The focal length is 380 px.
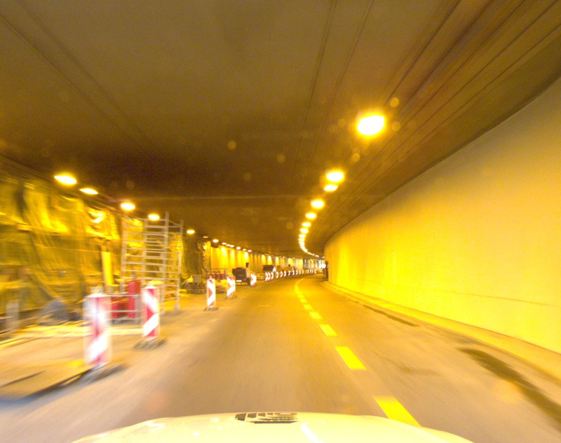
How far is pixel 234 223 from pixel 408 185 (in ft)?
42.9

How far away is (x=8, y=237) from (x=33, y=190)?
1.84 m

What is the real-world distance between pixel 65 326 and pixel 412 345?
8.59 metres

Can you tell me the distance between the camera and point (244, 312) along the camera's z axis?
13.1 meters

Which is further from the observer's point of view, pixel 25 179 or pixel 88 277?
pixel 88 277

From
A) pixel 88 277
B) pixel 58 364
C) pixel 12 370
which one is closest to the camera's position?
pixel 12 370

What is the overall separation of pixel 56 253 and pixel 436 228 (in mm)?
11869

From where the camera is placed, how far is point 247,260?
2304 inches

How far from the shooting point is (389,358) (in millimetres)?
6366

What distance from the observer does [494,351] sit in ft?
22.5

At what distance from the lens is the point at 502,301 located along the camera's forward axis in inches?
318

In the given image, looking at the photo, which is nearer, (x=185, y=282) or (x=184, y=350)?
(x=184, y=350)

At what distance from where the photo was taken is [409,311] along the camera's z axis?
12.2m

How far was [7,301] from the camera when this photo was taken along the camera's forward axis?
9.23m

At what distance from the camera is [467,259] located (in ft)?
31.5

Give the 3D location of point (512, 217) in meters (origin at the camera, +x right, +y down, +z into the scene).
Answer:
(4.57, -0.04, 7.87)

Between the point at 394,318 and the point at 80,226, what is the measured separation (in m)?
11.3

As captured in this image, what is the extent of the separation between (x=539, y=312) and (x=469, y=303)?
8.50 feet

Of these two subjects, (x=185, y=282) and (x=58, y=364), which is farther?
(x=185, y=282)

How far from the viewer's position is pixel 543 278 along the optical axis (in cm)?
681

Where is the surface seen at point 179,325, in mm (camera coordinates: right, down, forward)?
(-2811, 2835, 10158)

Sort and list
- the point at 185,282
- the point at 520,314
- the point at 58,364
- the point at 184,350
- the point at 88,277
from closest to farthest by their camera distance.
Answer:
1. the point at 58,364
2. the point at 184,350
3. the point at 520,314
4. the point at 88,277
5. the point at 185,282

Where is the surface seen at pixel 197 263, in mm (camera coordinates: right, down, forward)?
(-7004, 3522, 31588)
